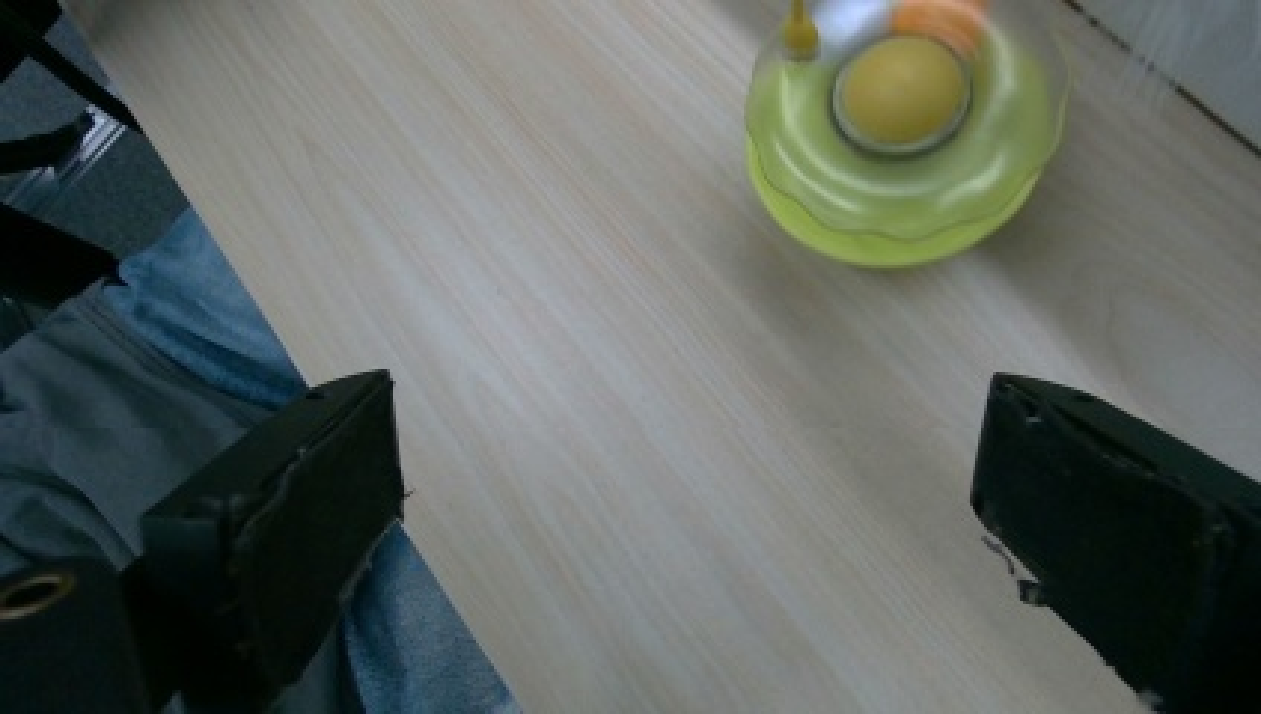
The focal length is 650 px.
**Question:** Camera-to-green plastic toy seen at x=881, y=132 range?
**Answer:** The green plastic toy seen at x=881, y=132 sits about 17.7 cm away.

